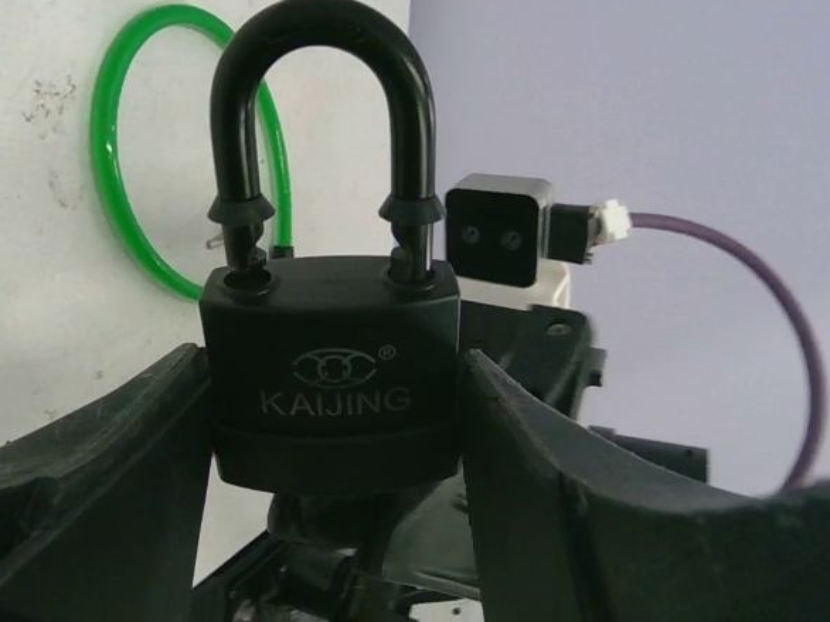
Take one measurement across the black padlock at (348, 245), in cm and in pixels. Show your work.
Real size ≈ 4.2 cm
Edge pixels: (224, 245), (431, 245)
Size in pixels = 431 − 224 = 207 px
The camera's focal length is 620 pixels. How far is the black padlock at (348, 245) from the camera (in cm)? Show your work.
Depth = focal length × real size ÷ size in pixels = 620 × 4.2 ÷ 207 = 12.6 cm
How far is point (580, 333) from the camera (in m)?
0.214
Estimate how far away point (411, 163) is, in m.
0.115
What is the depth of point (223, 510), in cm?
50.8
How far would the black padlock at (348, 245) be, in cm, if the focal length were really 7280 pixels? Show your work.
Depth = focal length × real size ÷ size in pixels = 7280 × 4.2 ÷ 207 = 147.7 cm
